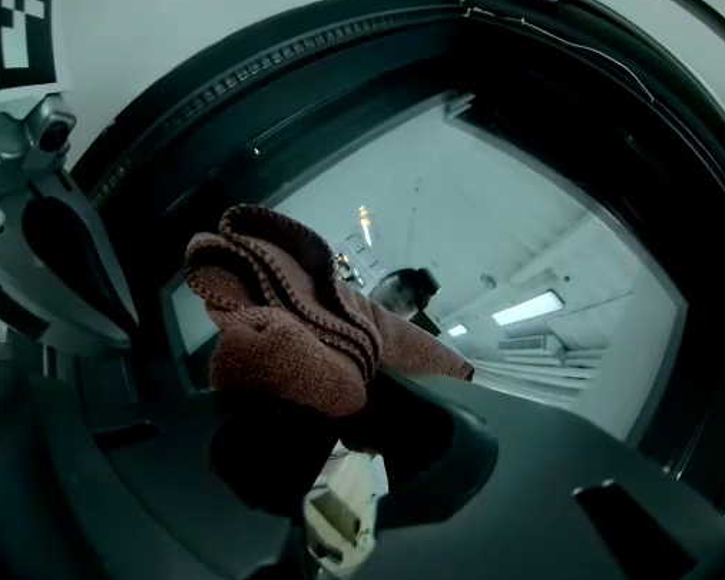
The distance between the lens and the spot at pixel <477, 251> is 240.9 cm.
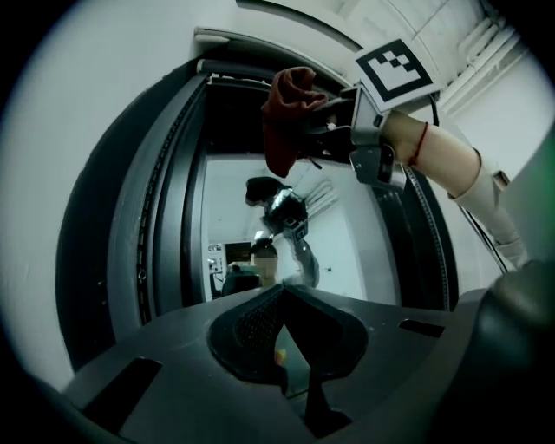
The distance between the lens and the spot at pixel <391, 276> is 44.4 cm.
